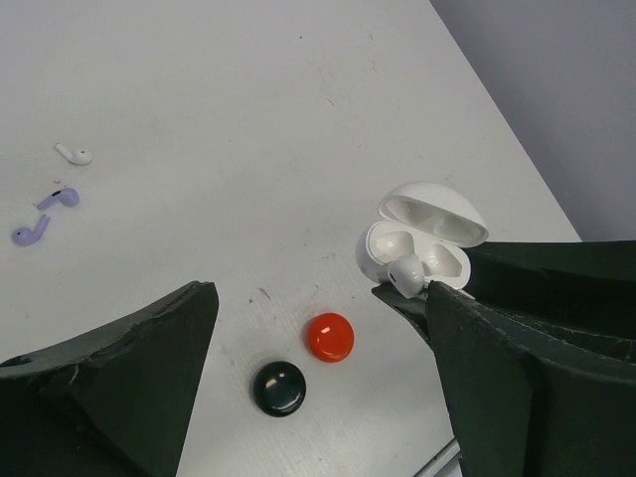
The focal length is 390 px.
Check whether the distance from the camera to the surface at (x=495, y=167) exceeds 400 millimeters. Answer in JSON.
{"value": true}
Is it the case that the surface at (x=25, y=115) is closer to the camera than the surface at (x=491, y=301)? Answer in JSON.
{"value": false}
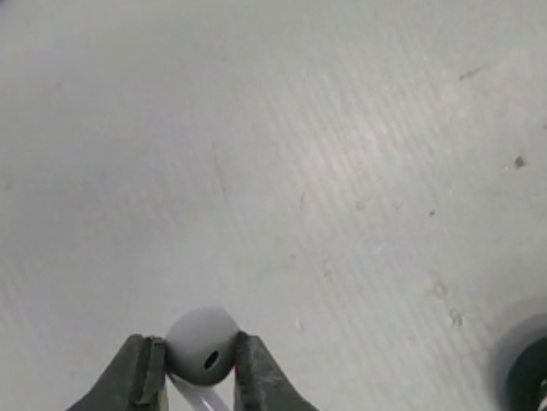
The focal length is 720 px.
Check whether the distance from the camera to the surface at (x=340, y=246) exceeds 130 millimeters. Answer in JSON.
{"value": true}
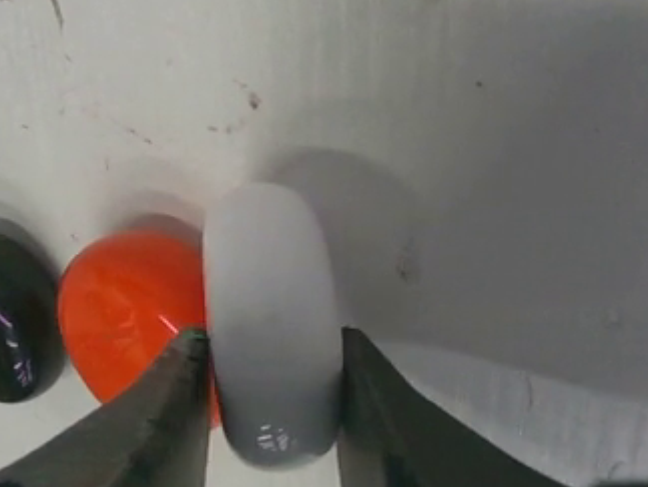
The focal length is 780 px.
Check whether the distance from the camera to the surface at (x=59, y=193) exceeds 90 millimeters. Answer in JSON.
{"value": true}
